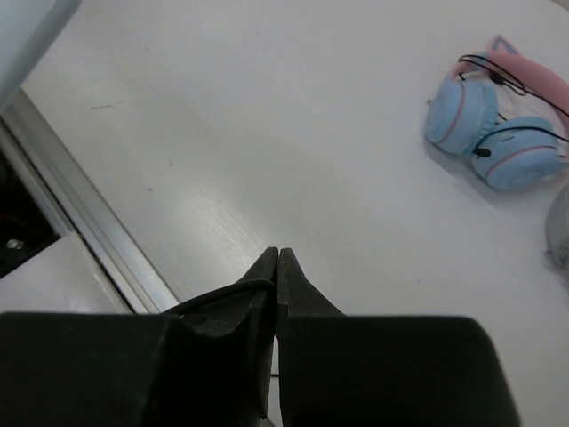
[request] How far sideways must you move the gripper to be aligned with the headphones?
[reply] 22.4 cm to the right
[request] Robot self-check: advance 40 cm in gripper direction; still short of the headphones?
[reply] no
